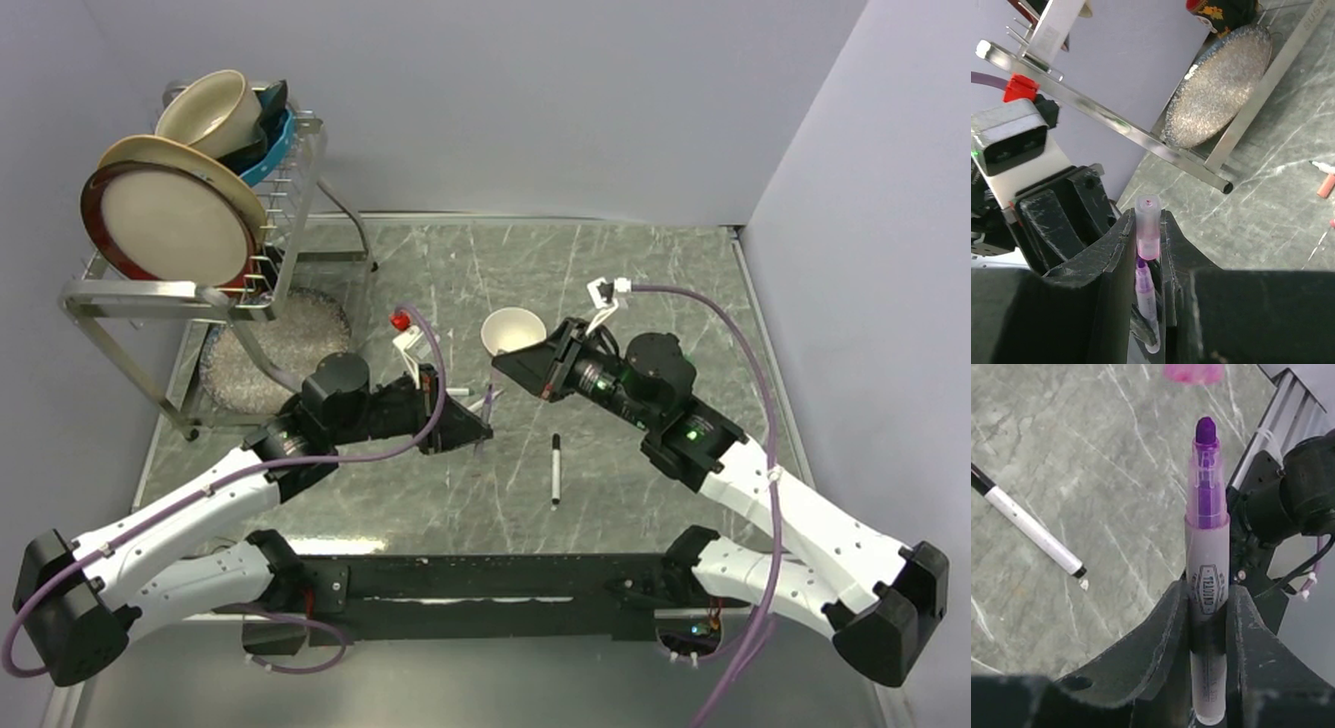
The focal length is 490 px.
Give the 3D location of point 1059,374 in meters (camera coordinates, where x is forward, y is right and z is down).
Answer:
(0.457, -0.083, -0.156)

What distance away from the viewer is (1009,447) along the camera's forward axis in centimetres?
40.5

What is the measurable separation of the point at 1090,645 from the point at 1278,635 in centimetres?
21.6

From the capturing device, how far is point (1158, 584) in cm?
44.6

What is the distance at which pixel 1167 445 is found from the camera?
507 mm

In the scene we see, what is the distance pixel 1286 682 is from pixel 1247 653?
0.014 metres

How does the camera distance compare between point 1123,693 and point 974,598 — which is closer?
point 1123,693

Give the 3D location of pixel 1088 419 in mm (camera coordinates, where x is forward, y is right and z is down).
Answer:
(459, -58, -116)

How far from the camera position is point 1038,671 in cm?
36.3

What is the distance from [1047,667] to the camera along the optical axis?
1.203 ft

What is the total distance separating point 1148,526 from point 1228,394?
0.240 m

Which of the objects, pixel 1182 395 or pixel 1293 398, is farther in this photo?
pixel 1293 398

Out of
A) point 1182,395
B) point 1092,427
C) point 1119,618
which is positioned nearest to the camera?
point 1119,618

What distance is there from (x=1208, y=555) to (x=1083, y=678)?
0.160ft

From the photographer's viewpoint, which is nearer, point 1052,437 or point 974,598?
point 974,598

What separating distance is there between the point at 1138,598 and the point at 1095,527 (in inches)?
2.77

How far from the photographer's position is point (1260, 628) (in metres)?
0.103

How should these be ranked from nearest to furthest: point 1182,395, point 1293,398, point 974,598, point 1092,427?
point 974,598 → point 1092,427 → point 1182,395 → point 1293,398

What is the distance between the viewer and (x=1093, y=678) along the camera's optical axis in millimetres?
79

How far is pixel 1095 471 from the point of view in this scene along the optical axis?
44.5cm

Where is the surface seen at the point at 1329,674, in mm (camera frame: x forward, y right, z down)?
(535, 201, 148)

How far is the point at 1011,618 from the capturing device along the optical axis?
0.364 metres

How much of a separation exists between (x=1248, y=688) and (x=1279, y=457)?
57.3cm
